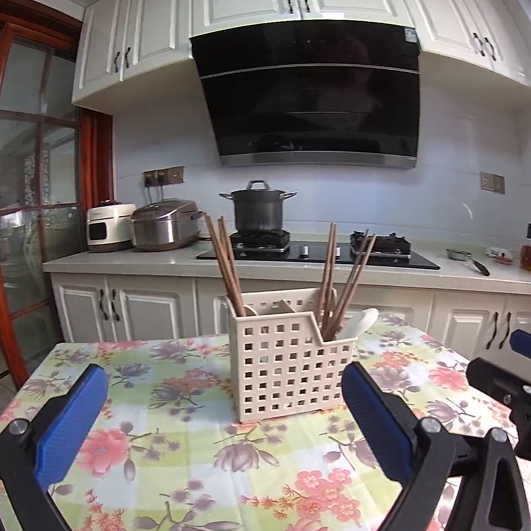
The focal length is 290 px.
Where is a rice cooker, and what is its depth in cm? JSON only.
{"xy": [165, 225], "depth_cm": 114.0}
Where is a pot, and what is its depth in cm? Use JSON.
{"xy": [258, 209], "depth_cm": 99.2}
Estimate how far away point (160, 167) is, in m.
1.455
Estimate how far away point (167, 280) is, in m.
0.941
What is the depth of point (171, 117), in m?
1.348
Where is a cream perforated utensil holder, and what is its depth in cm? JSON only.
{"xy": [288, 366], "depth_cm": 30.8}
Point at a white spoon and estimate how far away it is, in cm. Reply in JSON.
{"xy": [359, 322], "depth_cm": 31.2}
